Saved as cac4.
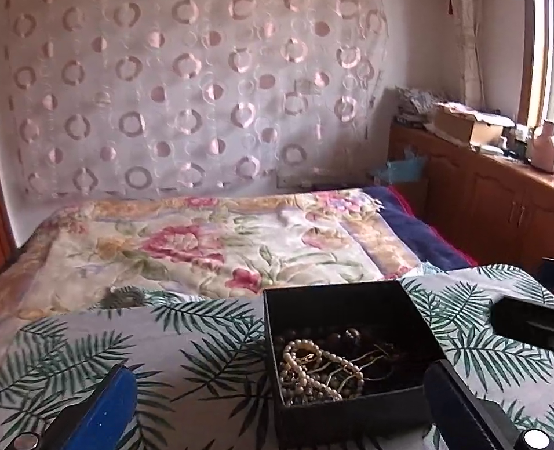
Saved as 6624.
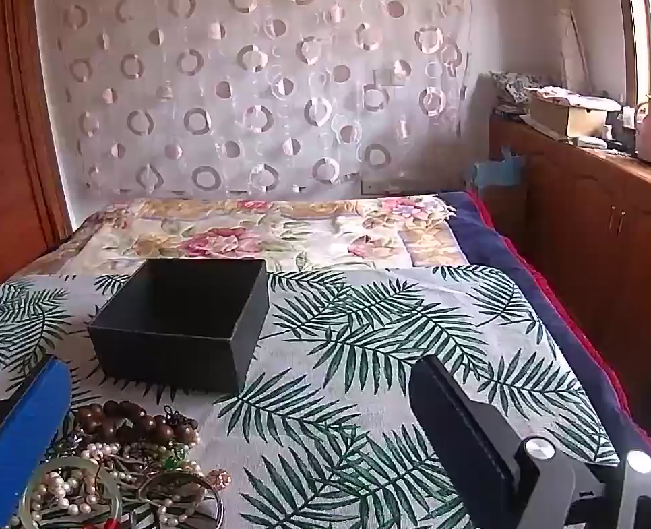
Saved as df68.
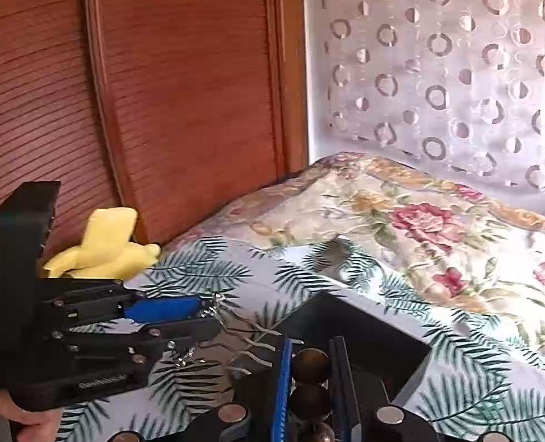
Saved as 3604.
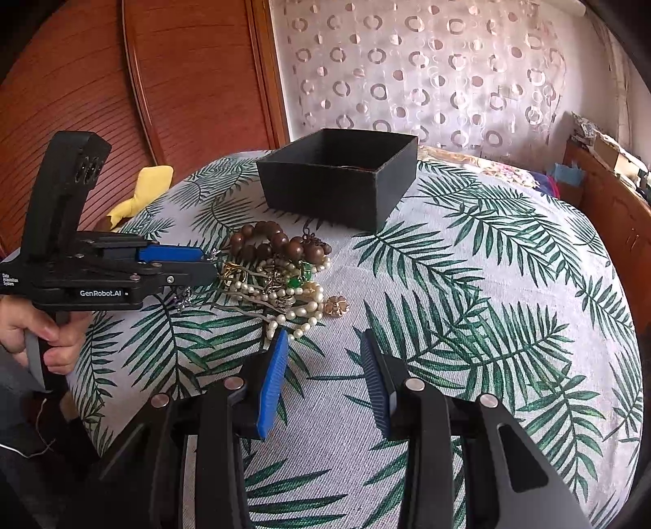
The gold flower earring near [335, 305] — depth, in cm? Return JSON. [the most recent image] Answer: {"estimate_cm": 15.9}
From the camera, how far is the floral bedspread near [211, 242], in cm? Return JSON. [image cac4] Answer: {"estimate_cm": 113.8}
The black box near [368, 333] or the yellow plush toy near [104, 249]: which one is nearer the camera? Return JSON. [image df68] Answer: {"estimate": "black box"}
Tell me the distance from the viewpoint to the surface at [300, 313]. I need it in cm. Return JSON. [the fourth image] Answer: {"estimate_cm": 15.9}
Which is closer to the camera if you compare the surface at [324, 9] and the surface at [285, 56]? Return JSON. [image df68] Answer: {"estimate": "surface at [285, 56]"}
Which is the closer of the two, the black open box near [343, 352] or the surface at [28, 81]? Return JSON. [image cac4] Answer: {"estimate": "black open box near [343, 352]"}
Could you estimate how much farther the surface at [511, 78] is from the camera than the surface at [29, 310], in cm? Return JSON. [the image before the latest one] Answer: {"estimate_cm": 128.5}
